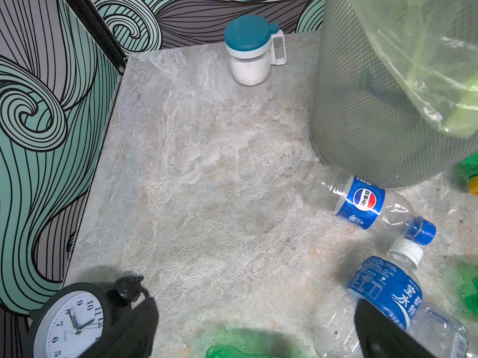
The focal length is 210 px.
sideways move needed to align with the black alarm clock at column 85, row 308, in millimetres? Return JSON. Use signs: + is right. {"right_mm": -213}
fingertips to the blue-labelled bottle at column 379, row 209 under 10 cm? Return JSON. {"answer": false}
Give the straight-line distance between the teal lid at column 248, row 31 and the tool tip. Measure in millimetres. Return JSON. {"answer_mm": 412}
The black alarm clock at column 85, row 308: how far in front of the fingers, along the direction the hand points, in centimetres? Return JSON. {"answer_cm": 11.2}
